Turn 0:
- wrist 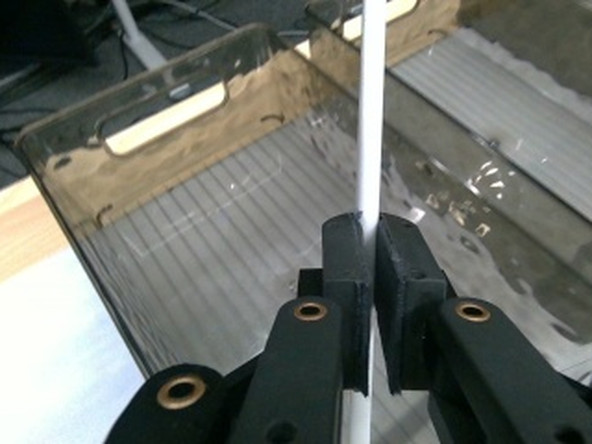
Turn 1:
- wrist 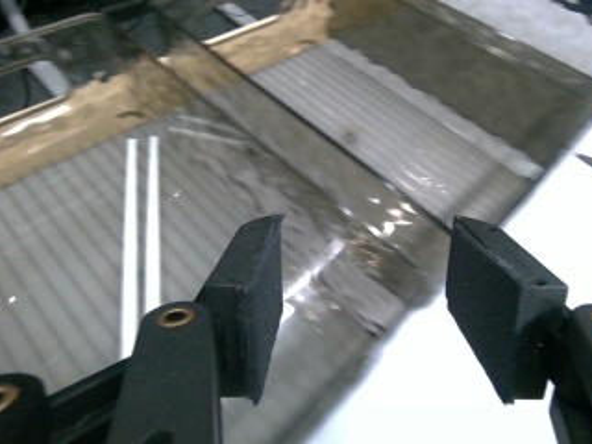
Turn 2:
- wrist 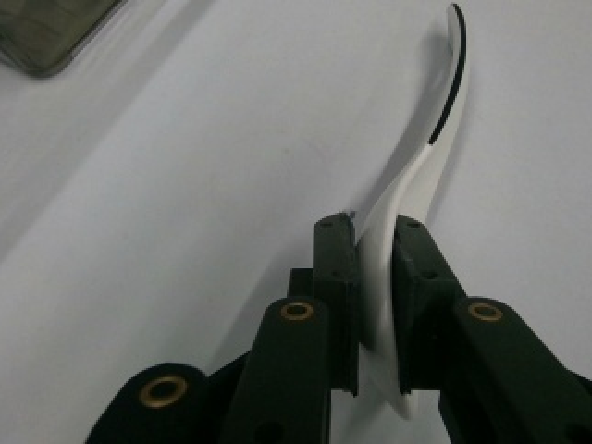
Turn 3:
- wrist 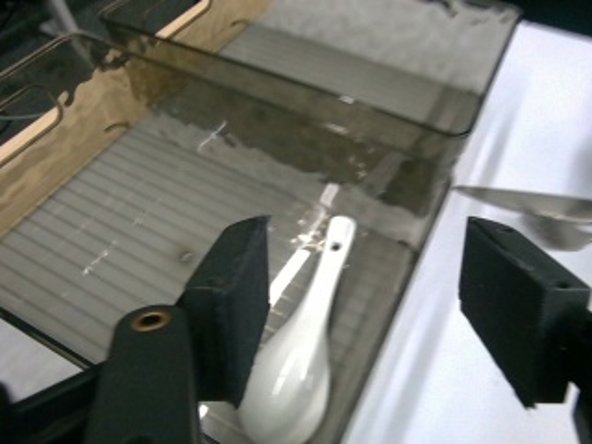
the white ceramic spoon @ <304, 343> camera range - 8.3 in
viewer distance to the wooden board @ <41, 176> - 11.3 in
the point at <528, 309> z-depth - 2.8 in
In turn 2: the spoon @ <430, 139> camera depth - 5.2 in
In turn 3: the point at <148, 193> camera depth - 11.4 in
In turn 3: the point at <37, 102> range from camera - 10.7 in
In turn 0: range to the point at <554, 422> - 1.8 in
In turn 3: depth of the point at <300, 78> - 14.4 in
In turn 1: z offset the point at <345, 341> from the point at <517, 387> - 5.8 in
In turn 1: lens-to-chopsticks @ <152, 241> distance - 10.0 in
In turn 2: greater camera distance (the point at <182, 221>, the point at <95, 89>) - The point at <95, 89>
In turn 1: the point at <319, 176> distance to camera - 9.0 in
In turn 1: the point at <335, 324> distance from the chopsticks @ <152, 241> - 4.8 in
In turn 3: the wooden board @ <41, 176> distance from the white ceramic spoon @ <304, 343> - 8.4 in
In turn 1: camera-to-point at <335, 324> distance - 8.9 in
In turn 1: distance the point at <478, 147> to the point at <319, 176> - 6.3 in
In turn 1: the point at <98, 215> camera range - 10.4 in
